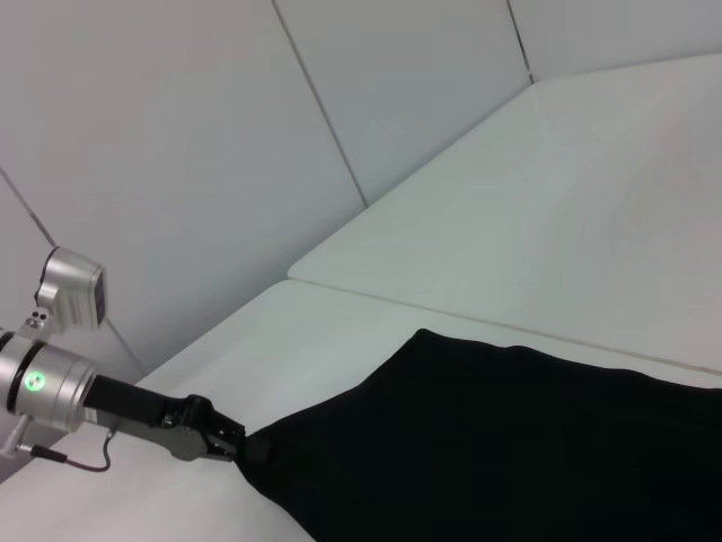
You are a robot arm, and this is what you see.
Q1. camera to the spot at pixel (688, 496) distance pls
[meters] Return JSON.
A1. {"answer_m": 0.383}

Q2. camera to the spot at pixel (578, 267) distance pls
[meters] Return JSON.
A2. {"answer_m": 0.636}

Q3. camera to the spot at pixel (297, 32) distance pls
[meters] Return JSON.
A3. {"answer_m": 0.942}

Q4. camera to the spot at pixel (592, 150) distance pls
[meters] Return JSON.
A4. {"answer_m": 0.852}

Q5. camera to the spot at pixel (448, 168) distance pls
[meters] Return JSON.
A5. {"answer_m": 1.025}

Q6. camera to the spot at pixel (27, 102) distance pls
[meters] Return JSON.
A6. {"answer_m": 0.787}

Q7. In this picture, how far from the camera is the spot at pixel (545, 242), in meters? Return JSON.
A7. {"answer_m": 0.703}

